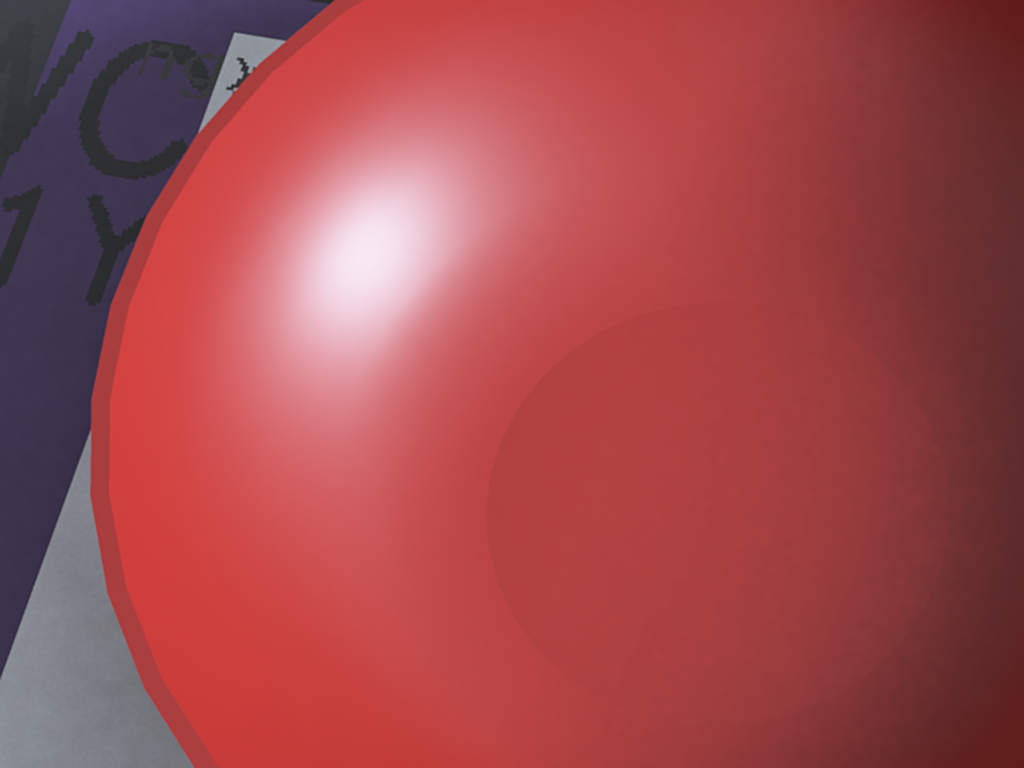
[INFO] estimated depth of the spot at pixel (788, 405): 44 cm
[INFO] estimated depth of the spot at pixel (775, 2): 44 cm
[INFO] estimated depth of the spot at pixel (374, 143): 44 cm
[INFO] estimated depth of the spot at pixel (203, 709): 38 cm
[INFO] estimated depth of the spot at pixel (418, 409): 44 cm
